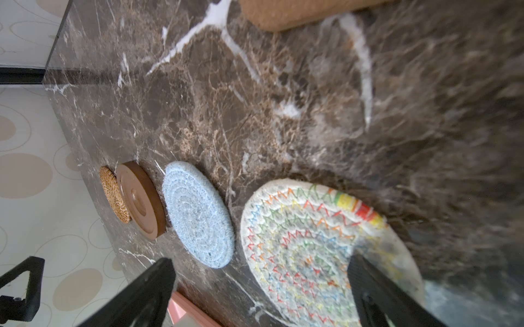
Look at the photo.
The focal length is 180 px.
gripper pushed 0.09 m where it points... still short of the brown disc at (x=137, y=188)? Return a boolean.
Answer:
true
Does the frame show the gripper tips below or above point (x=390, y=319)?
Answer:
above
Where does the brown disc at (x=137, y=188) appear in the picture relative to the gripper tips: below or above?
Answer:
above
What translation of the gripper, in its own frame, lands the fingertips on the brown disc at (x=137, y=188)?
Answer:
left: 0.164 m, down: 0.054 m and forward: 0.145 m
